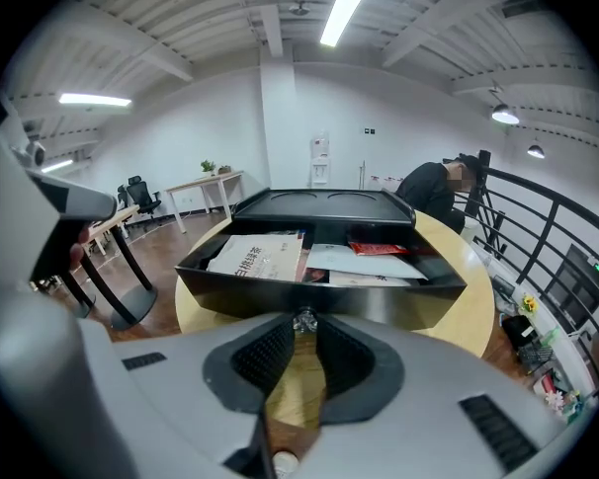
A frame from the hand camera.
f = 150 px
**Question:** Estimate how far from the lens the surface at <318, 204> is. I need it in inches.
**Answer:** 9.1 in

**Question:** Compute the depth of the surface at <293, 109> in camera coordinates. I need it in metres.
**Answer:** 2.206 m

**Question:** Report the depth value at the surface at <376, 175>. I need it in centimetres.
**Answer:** 288.7 cm

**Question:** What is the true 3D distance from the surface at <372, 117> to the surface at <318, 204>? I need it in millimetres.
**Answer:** 3498 mm

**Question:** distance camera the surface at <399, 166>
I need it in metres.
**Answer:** 2.734 m

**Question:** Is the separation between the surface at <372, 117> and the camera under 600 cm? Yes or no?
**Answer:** Yes

